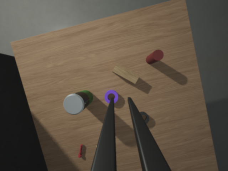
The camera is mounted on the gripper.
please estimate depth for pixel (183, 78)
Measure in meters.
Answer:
0.395 meters
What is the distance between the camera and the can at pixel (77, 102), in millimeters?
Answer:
282 millimeters
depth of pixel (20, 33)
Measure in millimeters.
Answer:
1076 millimeters
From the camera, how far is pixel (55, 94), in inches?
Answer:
16.0 inches
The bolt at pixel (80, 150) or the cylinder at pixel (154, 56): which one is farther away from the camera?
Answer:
the bolt
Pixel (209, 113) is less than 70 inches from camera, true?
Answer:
yes
